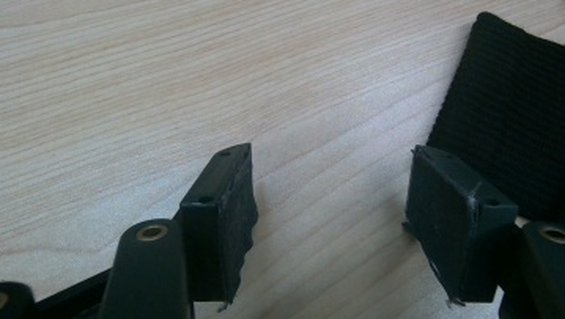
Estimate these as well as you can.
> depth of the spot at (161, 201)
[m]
0.115 m
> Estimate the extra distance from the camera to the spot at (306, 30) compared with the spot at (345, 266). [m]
0.039 m
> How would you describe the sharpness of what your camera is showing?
The picture is a little soft and grainy, but the main shapes are still easy to make out.
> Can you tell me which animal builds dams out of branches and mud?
Beavers build dams out of branches and mud.
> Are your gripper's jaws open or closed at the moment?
They are open, with a clear gap between them.
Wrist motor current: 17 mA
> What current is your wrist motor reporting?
17 mA
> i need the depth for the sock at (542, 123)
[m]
0.117 m
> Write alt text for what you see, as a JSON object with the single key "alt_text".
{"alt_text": "Two dark gripper fingers over a pale wood-grain surface, with a piece of black ribbed fabric at the right."}
